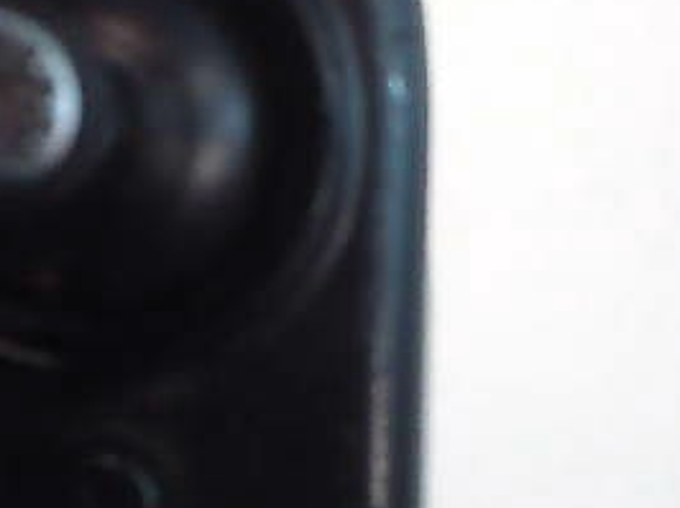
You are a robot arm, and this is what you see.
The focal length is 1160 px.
(1) Which is farther out, pixel <663, 100> or pixel <65, 213>?
Solution: pixel <663, 100>
(2) Seen from the camera, which is farther off, pixel <417, 100> or pixel <504, 330>?
Solution: pixel <504, 330>
(3) what is distance of pixel <325, 266> to the camera
I need it in millimetres.
Solution: 79
(4) Not the pixel distance, the real one: how far is pixel <417, 100> from pixel <663, 100> in millimetres?
Solution: 40
(5) Tell me if pixel <254, 108> is beyond 100 millimeters from the camera. Yes or no?
Solution: No
(6) What's the depth to pixel <356, 29> in millimetres?
Solution: 78
(7) How far is pixel <504, 330> to pixel <254, 108> in millimetres?
Solution: 48
